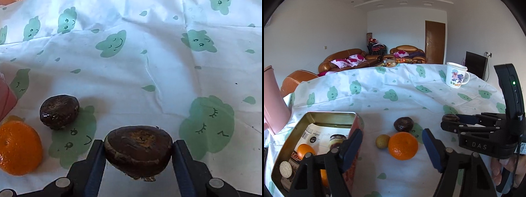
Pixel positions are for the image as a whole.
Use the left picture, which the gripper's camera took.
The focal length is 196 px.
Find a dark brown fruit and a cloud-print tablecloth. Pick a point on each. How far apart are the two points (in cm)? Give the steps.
Dark brown fruit: pixel (137, 152), depth ≈ 10.5 cm
Cloud-print tablecloth: pixel (167, 66), depth ≈ 21.3 cm
Offset in the image plane ≈ 7.0 cm
Depth offset = 21.3 − 10.5 = 10.8 cm
Straight-line distance = √(offset in the image plane² + depth offset²) = √(7.0² + 10.8²) = 12.9 cm
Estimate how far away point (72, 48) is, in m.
0.29
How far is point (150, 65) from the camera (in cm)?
22.6
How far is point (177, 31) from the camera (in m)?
0.28
